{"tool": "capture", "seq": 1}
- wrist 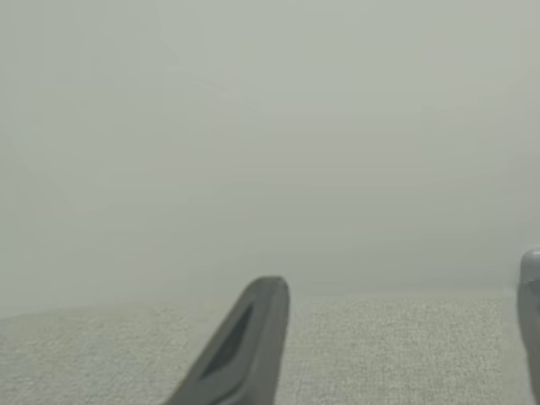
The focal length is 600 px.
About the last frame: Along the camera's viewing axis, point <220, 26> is six hundred forty-seven millimetres out.
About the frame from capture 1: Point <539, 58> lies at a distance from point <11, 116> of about five hundred sixty-nine millimetres.
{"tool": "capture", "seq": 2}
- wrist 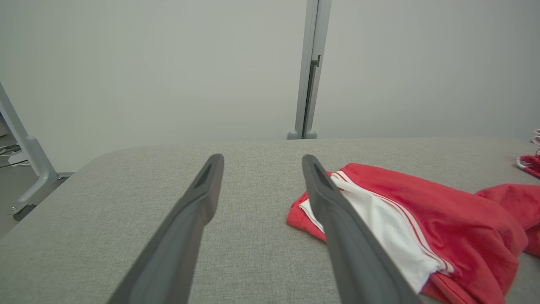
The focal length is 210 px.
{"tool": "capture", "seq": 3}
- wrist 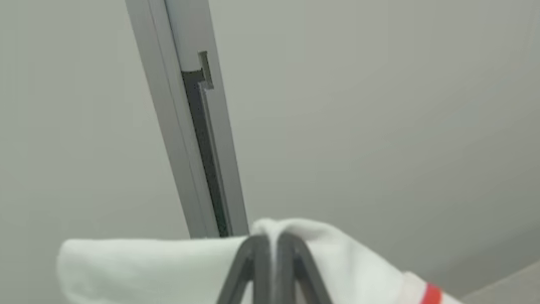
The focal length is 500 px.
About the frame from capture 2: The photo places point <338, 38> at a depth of six hundred nineteen millimetres.
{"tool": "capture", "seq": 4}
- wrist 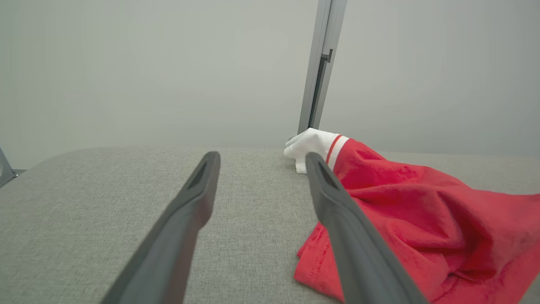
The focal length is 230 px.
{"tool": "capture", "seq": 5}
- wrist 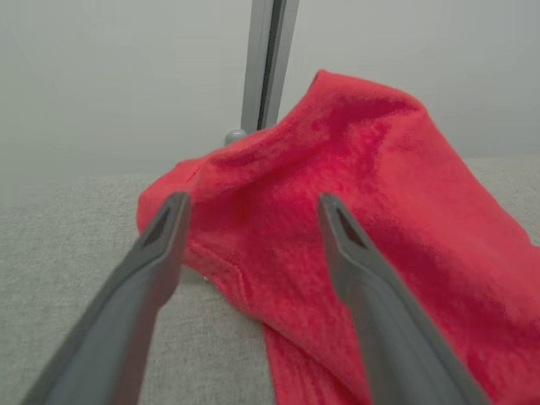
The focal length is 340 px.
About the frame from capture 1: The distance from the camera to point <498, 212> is six hundred fifty-one millimetres.
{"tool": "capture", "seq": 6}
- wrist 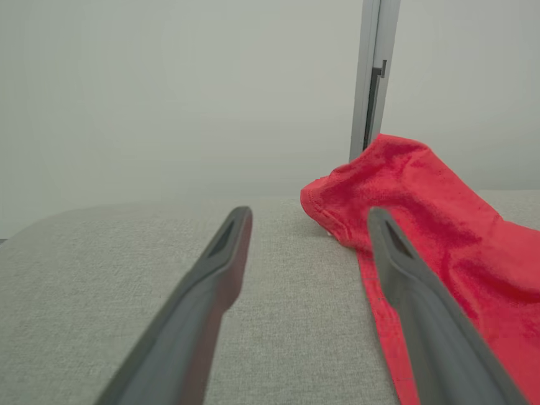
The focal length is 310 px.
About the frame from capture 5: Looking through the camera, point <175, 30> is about four hundred forty millimetres away.
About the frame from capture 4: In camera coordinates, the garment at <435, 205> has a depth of one hundred eighty-two millimetres.
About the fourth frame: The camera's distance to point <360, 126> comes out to seven hundred four millimetres.
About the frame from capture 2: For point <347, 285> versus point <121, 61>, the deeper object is point <121, 61>.
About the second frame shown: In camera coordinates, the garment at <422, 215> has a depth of two hundred thirteen millimetres.
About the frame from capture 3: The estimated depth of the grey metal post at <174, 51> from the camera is four hundred forty-five millimetres.
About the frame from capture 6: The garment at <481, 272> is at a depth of two hundred eighteen millimetres.
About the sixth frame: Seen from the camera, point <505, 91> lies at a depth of five hundred seventy-three millimetres.
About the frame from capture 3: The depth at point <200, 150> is four hundred eighty-six millimetres.
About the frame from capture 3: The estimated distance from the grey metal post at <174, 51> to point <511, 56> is three hundred eighty-six millimetres.
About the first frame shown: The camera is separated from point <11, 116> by seven hundred forty-four millimetres.
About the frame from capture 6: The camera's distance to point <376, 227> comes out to ninety-four millimetres.
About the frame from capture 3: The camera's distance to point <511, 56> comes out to five hundred seventy-eight millimetres.
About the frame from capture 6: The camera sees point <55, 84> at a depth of six hundred sixty-four millimetres.
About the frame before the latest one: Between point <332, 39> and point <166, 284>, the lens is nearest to point <166, 284>.
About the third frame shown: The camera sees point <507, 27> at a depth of five hundred sixty-one millimetres.
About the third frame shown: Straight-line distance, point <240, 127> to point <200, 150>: forty-five millimetres.
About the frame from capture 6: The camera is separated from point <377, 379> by one hundred ninety-seven millimetres.
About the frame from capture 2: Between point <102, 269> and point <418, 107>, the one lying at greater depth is point <418, 107>.
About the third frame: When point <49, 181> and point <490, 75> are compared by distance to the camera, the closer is point <49, 181>.
